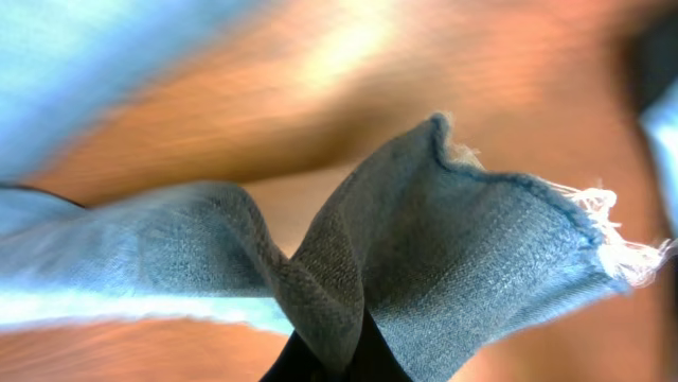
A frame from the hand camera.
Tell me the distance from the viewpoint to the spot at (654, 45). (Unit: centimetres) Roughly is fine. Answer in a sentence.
In camera coordinates, the spot at (654, 45) has a depth of 22 centimetres.
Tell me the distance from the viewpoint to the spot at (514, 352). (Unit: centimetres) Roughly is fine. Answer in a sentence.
In camera coordinates, the spot at (514, 352) has a depth of 30 centimetres.
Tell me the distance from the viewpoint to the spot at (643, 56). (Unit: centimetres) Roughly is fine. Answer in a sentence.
In camera coordinates, the spot at (643, 56) has a depth of 22 centimetres.
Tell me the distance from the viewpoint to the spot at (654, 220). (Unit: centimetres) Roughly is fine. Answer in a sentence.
In camera coordinates, the spot at (654, 220) has a depth of 25 centimetres.
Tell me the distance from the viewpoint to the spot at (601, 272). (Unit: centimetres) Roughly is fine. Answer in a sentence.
In camera coordinates, the spot at (601, 272) has a depth of 26 centimetres.
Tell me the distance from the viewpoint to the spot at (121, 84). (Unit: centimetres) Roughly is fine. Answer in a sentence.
In camera coordinates, the spot at (121, 84) has a depth of 27 centimetres.
